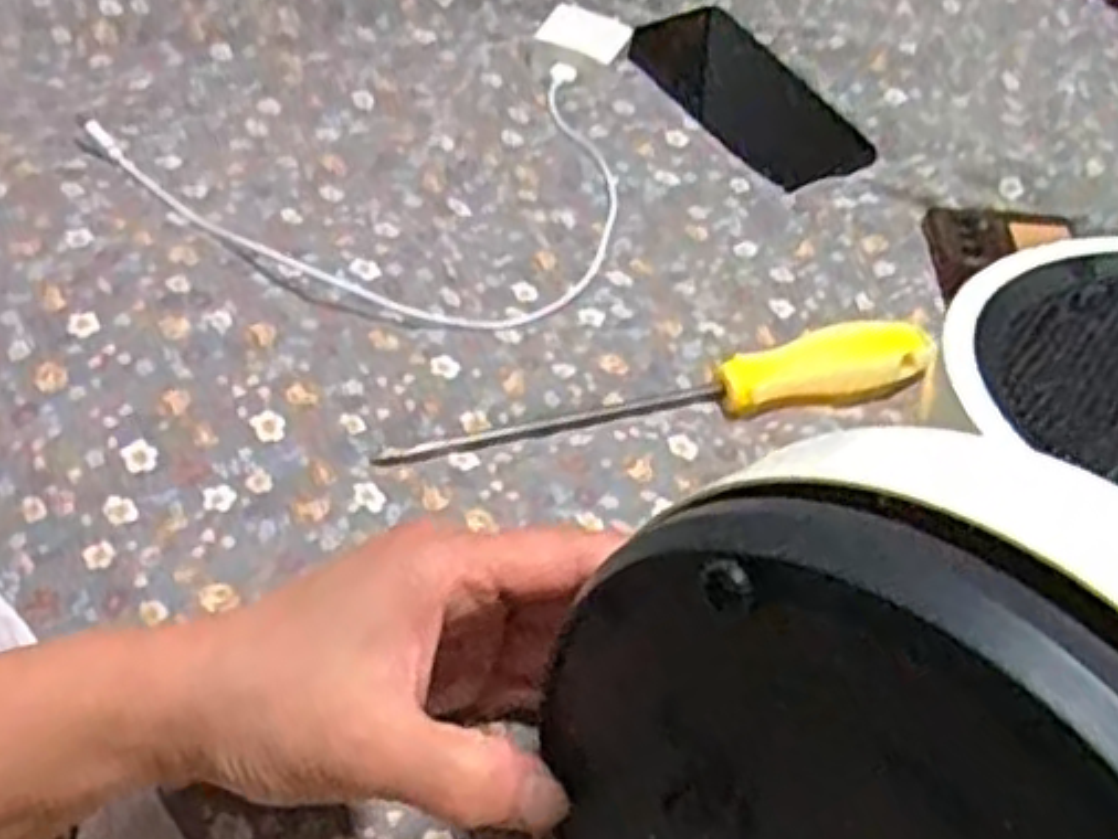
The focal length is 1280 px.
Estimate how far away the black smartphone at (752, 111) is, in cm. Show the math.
Opposite edges: (663, 18), (843, 178)
Real size across the line of sight ≈ 13.4 cm
Apparent size = sqrt((843 - 663)^2 + (178 - 18)^2) = 241 px
Distance from the camera = focal length * real size / apparent size = 1280 * 13.4 / 241 = 71.2 cm
